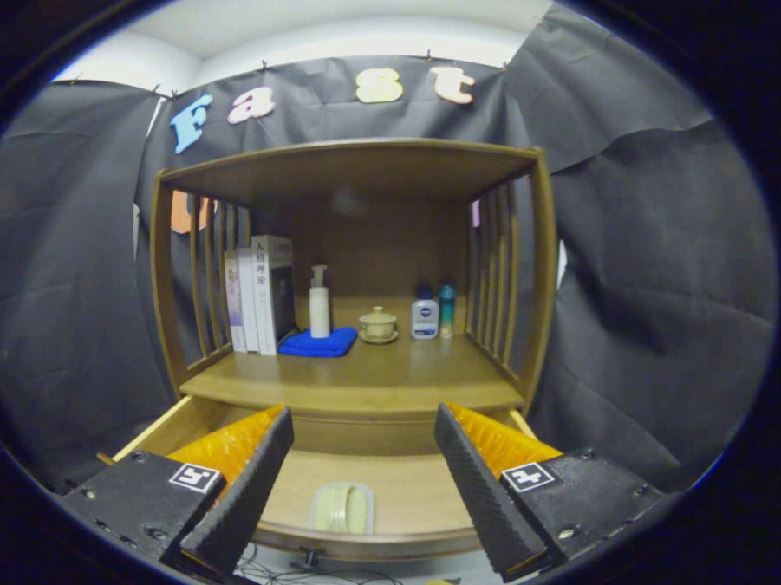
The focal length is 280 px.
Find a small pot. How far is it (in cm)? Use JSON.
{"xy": [379, 322], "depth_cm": 60.7}
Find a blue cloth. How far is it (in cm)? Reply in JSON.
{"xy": [302, 344], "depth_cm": 57.0}
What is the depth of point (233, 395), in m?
0.350
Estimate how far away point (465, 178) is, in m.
0.434
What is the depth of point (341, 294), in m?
0.683
